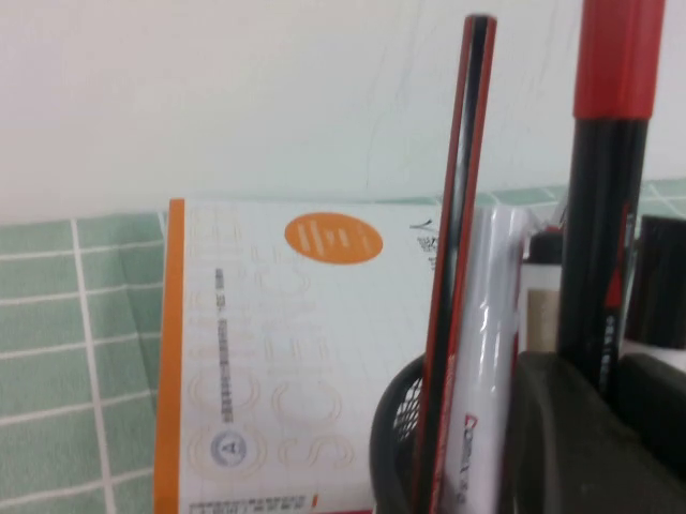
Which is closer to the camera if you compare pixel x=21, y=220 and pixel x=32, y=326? Pixel x=32, y=326
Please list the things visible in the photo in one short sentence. The photo shows several pens and markers, a dark mesh holder, a printed publication, and a green surface with pale grid lines.
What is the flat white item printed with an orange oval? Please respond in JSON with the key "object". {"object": "book or magazine"}
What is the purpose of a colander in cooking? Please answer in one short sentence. A colander is used to drain liquid from foods such as pasta or rinsed vegetables.
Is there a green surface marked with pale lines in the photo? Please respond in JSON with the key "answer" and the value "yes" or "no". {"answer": "yes"}
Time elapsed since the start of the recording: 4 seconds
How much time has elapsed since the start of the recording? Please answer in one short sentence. The elapsed time is 4 seconds.
